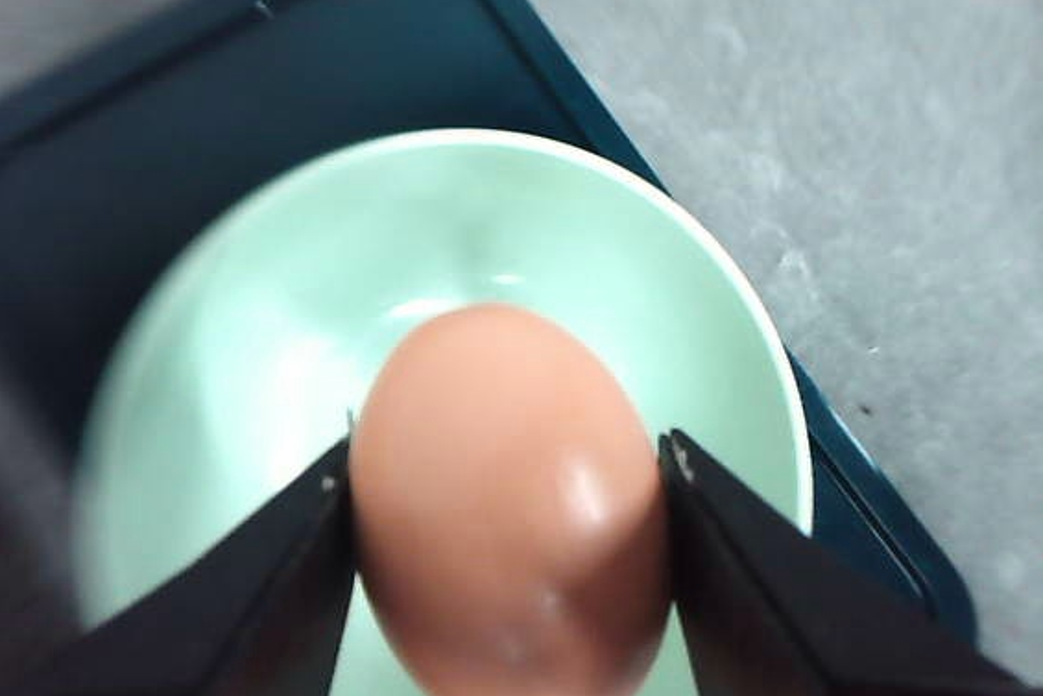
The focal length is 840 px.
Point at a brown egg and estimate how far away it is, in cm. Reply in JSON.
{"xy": [506, 479], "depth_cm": 10.0}
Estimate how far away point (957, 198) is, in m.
0.259
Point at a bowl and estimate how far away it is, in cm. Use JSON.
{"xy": [244, 364], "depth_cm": 18.1}
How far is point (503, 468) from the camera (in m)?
0.101
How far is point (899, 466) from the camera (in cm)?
23.7
